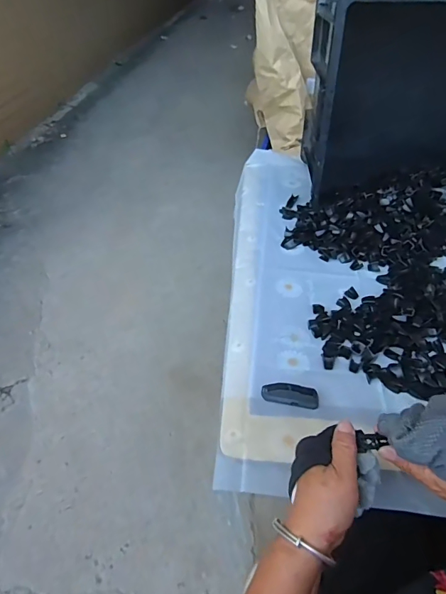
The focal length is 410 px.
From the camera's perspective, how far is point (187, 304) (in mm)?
1359

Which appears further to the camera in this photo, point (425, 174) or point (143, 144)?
point (143, 144)

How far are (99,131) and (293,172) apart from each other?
5.473ft

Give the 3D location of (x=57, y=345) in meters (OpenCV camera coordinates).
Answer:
(-0.481, 0.141, 1.216)

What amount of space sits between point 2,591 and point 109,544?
0.638 ft

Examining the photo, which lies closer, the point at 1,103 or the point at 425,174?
the point at 425,174

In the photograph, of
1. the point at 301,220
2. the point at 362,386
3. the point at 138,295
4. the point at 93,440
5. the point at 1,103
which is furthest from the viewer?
the point at 1,103

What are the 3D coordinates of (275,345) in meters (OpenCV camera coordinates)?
(0.080, 0.073, 0.630)

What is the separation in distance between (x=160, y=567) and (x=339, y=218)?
0.771 metres

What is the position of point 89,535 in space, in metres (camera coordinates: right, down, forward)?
(-0.267, 0.479, 0.849)

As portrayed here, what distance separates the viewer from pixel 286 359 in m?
0.612

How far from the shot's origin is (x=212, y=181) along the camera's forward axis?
2044mm

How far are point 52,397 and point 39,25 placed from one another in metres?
2.190

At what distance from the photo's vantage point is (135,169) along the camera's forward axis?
2061 millimetres

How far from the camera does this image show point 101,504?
888mm

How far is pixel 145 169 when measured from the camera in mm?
2076

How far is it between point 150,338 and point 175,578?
625 millimetres

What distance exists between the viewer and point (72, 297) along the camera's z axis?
4.491 ft

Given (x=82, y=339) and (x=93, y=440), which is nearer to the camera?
(x=93, y=440)

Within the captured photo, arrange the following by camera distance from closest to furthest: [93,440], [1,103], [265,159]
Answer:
1. [93,440]
2. [265,159]
3. [1,103]

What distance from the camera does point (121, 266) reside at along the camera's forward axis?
1.506m

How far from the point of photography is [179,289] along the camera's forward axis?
1.409 meters

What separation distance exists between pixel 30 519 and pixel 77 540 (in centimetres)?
11.0
